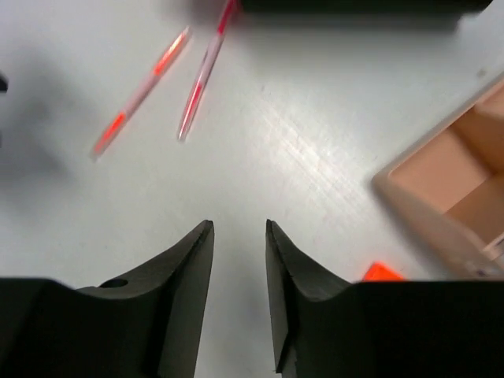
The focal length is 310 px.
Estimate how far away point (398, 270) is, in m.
0.259
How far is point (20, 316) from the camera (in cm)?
3.2
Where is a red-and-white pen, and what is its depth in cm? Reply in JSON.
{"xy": [213, 51], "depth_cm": 28.5}
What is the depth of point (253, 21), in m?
0.283
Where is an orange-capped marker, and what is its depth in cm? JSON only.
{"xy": [177, 45], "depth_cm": 29.0}
